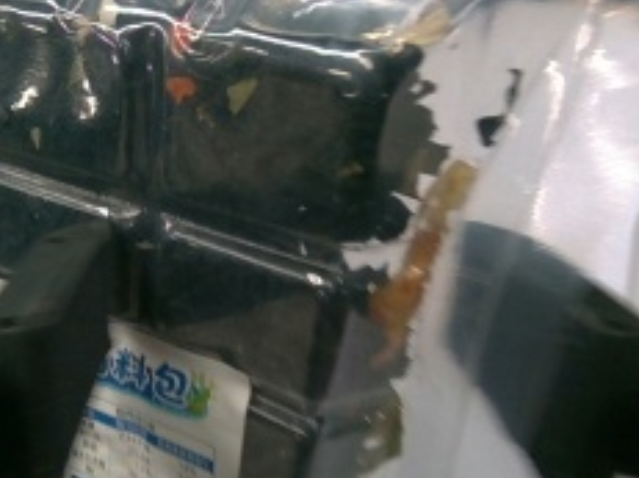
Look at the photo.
From this vantage point, how far off is the surface at (20, 98)?
Options: 51 cm | 17 cm | 10 cm | 30 cm
10 cm
From this vantage point, how far off is the surface at (139, 51)?
Options: 17 cm | 9 cm
9 cm
From this vantage point, how far off is the surface at (637, 346)?
Options: 5 cm | 8 cm
8 cm
